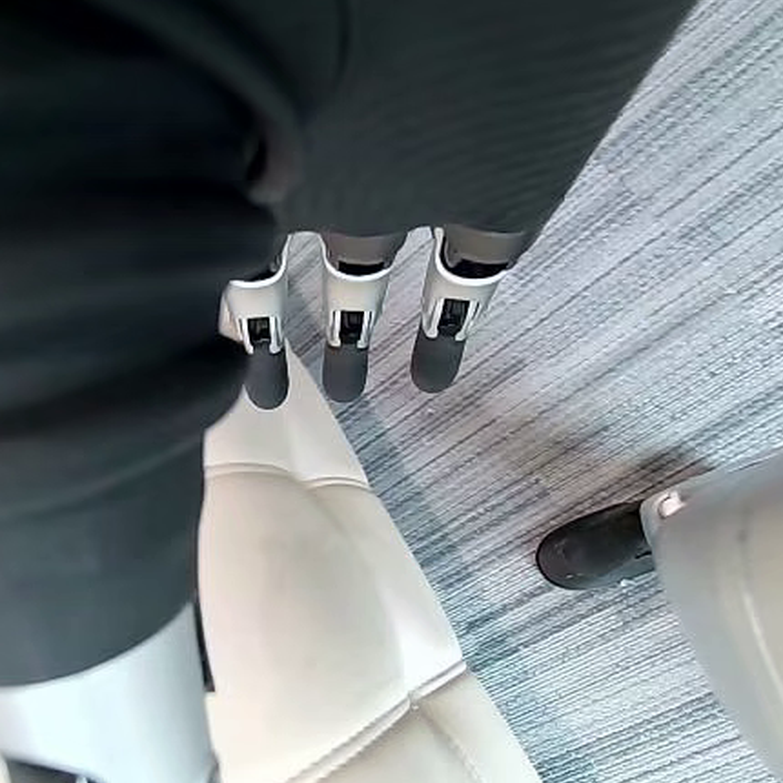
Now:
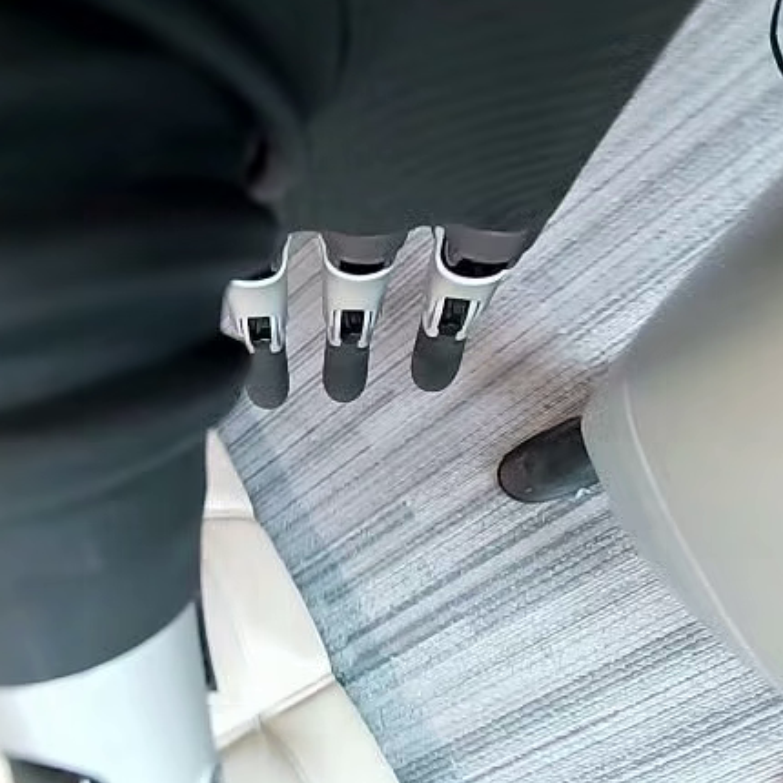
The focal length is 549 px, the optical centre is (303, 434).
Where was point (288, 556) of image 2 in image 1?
[402, 533]
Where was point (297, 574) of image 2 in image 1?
[412, 552]
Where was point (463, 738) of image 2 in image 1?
[607, 737]
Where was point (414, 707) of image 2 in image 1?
[548, 701]
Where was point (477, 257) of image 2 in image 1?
on the gripper
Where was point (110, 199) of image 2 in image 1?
on the gripper
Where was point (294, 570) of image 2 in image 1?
[408, 548]
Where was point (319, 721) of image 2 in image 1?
[466, 707]
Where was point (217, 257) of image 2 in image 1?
on the gripper
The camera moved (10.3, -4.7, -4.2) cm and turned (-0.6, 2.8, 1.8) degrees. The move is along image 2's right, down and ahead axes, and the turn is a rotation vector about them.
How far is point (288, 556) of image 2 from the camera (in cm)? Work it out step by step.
Match in image 1: (402, 533)
Lens distortion: small
With the camera's turn undone = (402, 533) rotated by (0.6, -2.8, -1.8) degrees = (377, 524)
Parallax in x = 377 − 288 = 89 px
Pixels from centre = 377 − 303 = 74 px
Depth = (focal length × move right − pixels from centre × move ahead) / parallax = (549 × 10.3 − 74 × (-4.2)) / 89 = (5654.7 − (-310.8)) / 89 = 5965.5 / 89 = 67.0 cm
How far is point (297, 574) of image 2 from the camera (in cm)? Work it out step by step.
Match in image 1: (412, 552)
Lens distortion: small
With the camera's turn undone = (412, 552) rotated by (0.6, -2.8, -1.8) degrees = (388, 542)
Parallax in x = 388 − 297 = 91 px
Pixels from centre = 388 − 303 = 85 px
Depth = (focal length × move right − pixels from centre × move ahead) / parallax = (549 × 10.3 − 85 × (-4.2)) / 91 = (5654.7 − (-357)) / 91 = 6011.7 / 91 = 66.1 cm
